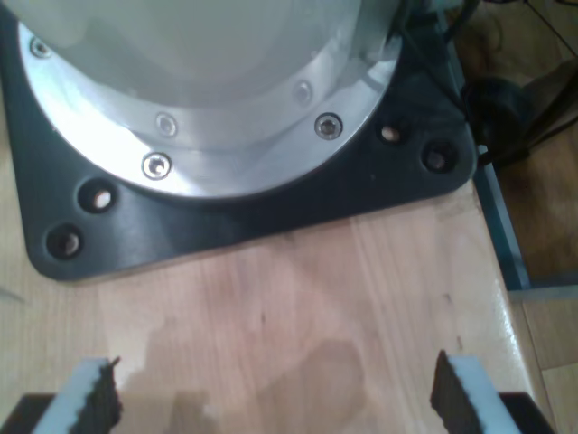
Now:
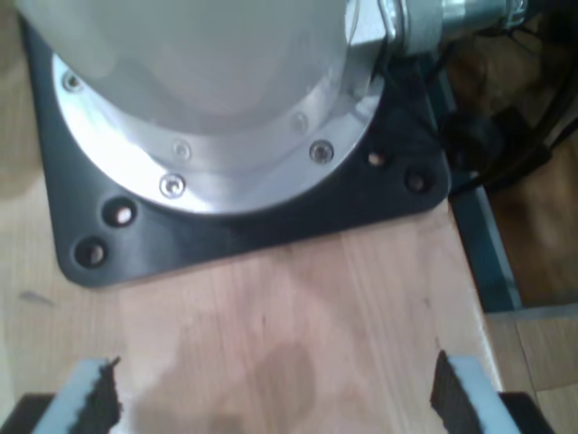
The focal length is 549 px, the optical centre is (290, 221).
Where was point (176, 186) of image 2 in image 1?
[161, 166]
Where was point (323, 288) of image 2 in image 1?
[330, 282]
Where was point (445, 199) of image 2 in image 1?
[470, 179]
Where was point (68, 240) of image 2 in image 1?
[39, 228]
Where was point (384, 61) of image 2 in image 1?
[402, 17]
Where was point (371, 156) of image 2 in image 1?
[385, 131]
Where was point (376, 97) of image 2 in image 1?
[391, 61]
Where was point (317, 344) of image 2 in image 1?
[323, 344]
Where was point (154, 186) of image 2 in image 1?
[136, 167]
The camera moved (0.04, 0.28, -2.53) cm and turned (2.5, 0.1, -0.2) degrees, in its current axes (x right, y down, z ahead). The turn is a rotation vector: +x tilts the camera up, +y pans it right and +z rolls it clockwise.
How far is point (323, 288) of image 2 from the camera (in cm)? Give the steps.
Same point in image 1: (330, 282)
Lens distortion: small
Corrected for the turn = (330, 282) rotated by (-2.5, -0.1, 0.2) degrees = (329, 307)
Shift in y = 307 - 288 = 19 px
Pixels from centre = 307 - 221 = 86 px
Depth = (focal length * move down - pixels from centre * move ahead) / shift = (549 * 0.28 - 86 * (-2.53)) / 19 = (153.72 - (-217.58)) / 19 = 371.3 / 19 = 19.5 cm
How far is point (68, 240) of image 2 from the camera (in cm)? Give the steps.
Same point in image 1: (39, 228)
Lens distortion: small
Corrected for the turn = (39, 228) rotated by (-2.5, -0.1, 0.2) degrees = (37, 251)
Shift in x = 37 - 68 = -31 px
Pixels from centre = 37 - 290 = -253 px
Depth = (focal length * move right - pixels from centre * move ahead) / shift = (549 * 0.04 - (-253) * (-2.53)) / (-31) = (21.96 - 640.09) / (-31) = -618.13 / (-31) = 19.9 cm
